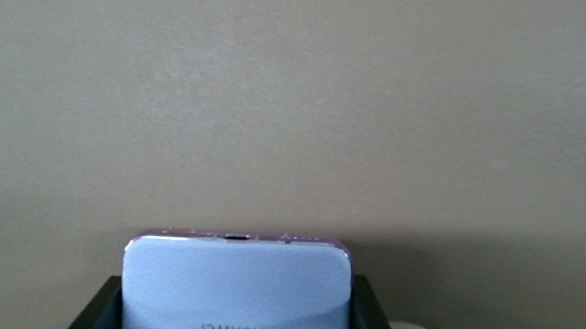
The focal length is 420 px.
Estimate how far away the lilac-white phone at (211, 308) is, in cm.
13.1
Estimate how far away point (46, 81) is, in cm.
17.5
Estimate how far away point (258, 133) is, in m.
0.167
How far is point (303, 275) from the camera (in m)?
0.130
